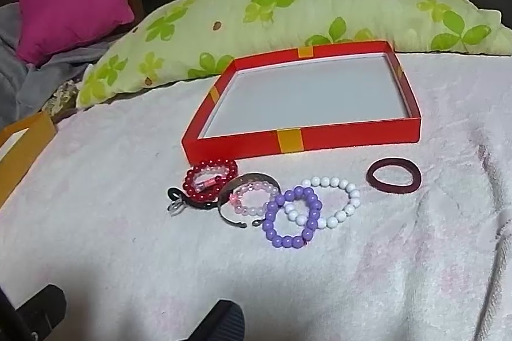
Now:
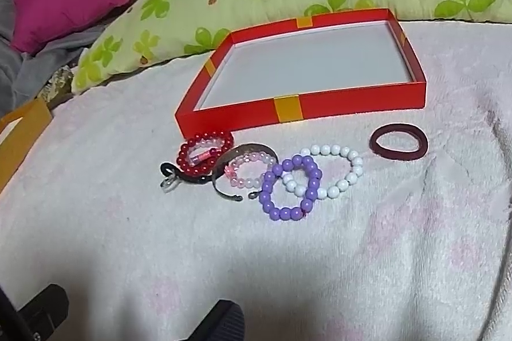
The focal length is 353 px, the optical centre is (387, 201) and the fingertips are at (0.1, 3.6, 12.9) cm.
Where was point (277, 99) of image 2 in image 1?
[280, 131]
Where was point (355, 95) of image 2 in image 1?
[354, 129]
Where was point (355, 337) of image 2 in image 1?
out of view
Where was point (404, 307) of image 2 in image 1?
[395, 330]
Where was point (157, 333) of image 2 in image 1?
out of view
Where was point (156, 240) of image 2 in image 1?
[161, 261]
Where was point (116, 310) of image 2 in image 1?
[120, 324]
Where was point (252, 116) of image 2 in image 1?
[255, 146]
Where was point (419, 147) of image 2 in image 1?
[413, 181]
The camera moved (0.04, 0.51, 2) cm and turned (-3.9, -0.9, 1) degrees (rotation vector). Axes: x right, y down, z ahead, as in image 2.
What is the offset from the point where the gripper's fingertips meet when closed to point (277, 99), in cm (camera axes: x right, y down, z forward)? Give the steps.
Same point in image 1: (280, 131)
Lens distortion: small
With the camera's turn undone = (280, 131) rotated by (3.9, 0.9, -1) degrees = (283, 108)
Parallax in y = 108 - 99 = 9 px, too small to triangulate
Estimated depth: about 31.6 cm
Right of the camera: about -10.5 cm
Down from the camera: about -9.7 cm
From the fingertips = (right, down, depth) - fingertips = (-10.5, -9.7, 31.6) - (0.1, 3.6, 12.9) = (-10.6, -13.3, 18.7) cm
Between the fingers? no
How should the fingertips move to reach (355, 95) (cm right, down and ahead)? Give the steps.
Same point in image 1: (354, 129)
Lens distortion: small
With the camera's turn undone = (354, 129) rotated by (3.9, 0.9, -1) degrees = (358, 104)
Parallax in y = 104 - 95 = 9 px, too small to triangulate
Estimated depth: about 32.9 cm
Right of the camera: about -3.0 cm
Down from the camera: about -10.2 cm
From the fingertips = (right, down, depth) - fingertips = (-3.0, -10.2, 32.9) - (0.1, 3.6, 12.9) = (-3.1, -13.8, 20.0) cm
Between the fingers? no
